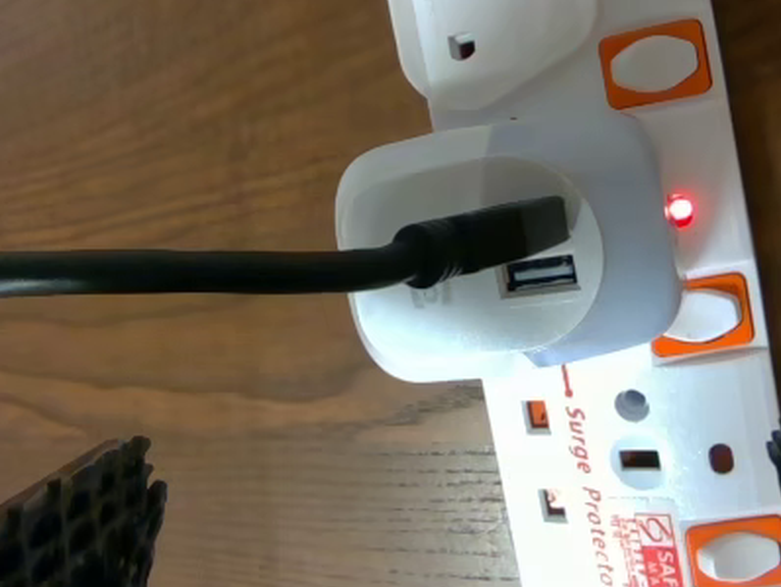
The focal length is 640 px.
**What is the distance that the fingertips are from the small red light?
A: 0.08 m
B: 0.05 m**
A

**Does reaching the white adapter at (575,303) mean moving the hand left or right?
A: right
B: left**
A

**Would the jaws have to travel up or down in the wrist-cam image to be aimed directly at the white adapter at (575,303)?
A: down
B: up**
B

